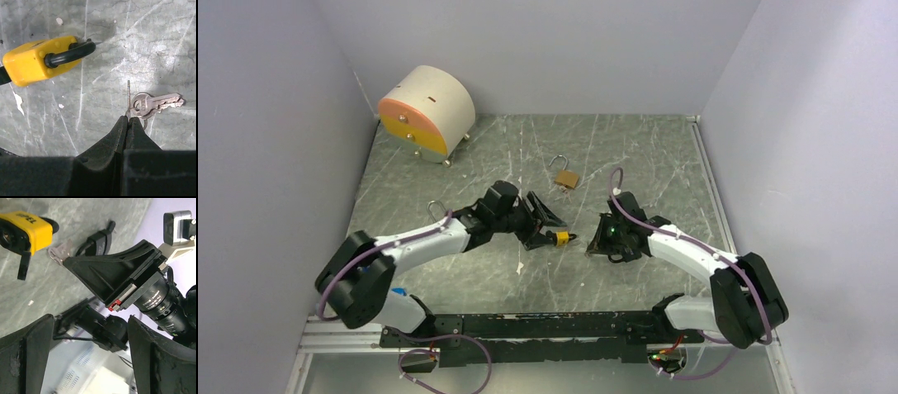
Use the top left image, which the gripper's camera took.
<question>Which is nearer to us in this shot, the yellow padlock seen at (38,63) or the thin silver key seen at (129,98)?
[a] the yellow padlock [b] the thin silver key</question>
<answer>a</answer>
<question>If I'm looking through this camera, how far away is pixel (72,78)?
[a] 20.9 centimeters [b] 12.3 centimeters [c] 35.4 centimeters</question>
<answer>a</answer>
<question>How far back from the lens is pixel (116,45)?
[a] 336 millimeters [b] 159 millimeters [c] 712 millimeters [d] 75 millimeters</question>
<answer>b</answer>
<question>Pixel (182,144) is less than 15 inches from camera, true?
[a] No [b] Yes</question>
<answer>b</answer>
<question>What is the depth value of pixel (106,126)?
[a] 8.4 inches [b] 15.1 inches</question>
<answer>a</answer>
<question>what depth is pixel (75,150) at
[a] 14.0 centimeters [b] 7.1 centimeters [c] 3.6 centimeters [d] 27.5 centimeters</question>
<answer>d</answer>
